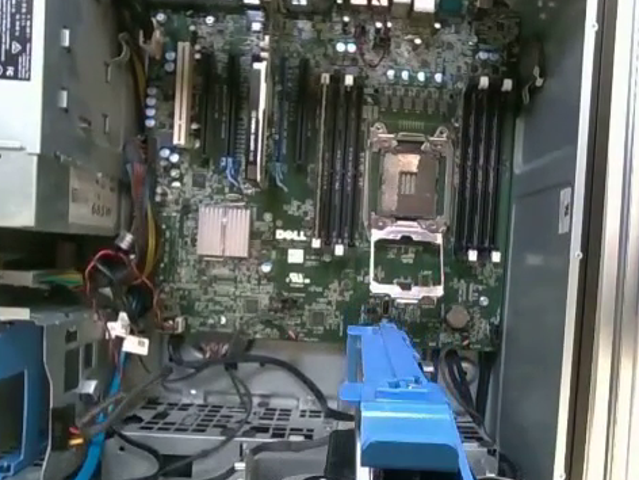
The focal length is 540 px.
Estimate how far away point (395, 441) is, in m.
0.106
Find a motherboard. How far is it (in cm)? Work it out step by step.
Location: (328, 148)
Edge pixels: (316, 341), (335, 6)
Apparent span = sqrt((335 - 316)^2 + (341 - 6)^2) = 336 px
Actual span: about 29.3 cm
Depth = focal length * actual span / apparent span = 540 * 29.3 / 336 = 47.1 cm
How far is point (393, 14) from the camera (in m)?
0.460
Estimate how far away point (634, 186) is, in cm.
51.1
